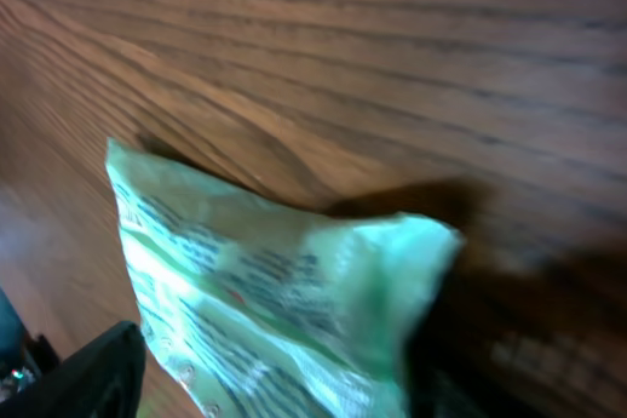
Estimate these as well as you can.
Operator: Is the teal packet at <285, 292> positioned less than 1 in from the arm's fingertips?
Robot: Yes
